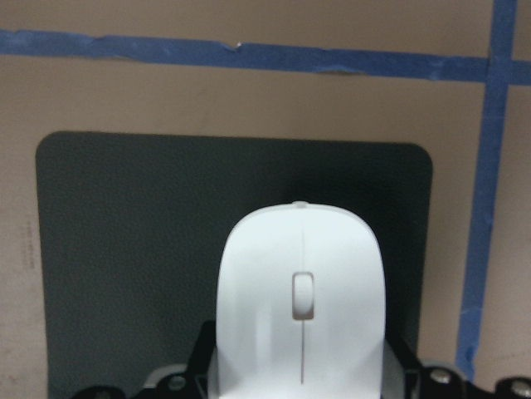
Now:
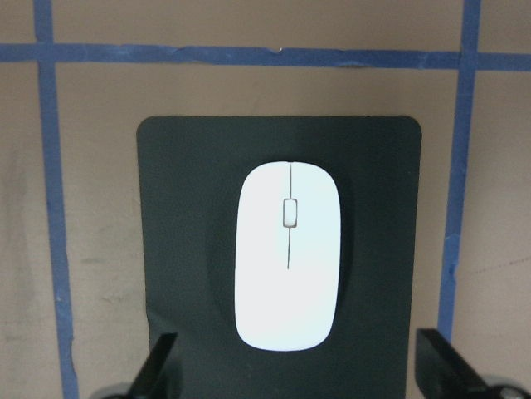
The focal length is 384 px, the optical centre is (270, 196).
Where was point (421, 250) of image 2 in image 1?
[427, 327]
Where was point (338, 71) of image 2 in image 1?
[319, 79]
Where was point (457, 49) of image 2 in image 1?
[484, 54]
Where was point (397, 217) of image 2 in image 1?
[395, 281]
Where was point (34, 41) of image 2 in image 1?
out of view
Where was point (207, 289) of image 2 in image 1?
[131, 371]
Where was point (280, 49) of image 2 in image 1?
[238, 45]
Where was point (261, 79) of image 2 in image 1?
[212, 85]
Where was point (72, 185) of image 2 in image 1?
out of view
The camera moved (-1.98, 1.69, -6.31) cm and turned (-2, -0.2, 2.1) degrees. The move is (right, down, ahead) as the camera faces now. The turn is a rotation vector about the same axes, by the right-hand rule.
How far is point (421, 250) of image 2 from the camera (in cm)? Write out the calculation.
Match in image 1: (427, 327)
Lens distortion: small
With the camera's turn undone = (427, 327) rotated by (2, 0.2, -2.1) degrees = (431, 307)
Parallax in y = 307 - 250 = 57 px
Pixels from centre = 307 - 196 = 111 px
Depth = (focal length × move down - pixels from centre × move ahead) / parallax = (384 × 1.69 - 111 × (-6.31)) / 57 = (648.96 - (-700.41)) / 57 = 1349.37 / 57 = 23.7 cm
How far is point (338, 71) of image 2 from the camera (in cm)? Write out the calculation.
Match in image 1: (319, 79)
Lens distortion: small
With the camera's turn undone = (319, 79) rotated by (2, 0.2, -2.1) degrees = (316, 62)
Parallax in x = 316 - 338 = -22 px
Pixels from centre = 316 - 270 = 46 px
Depth = (focal length × move right - pixels from centre × move ahead) / parallax = (384 × (-1.98) - 46 × (-6.31)) / (-22) = (-760.32 - (-290.26)) / (-22) = -470.06 / (-22) = 21.4 cm
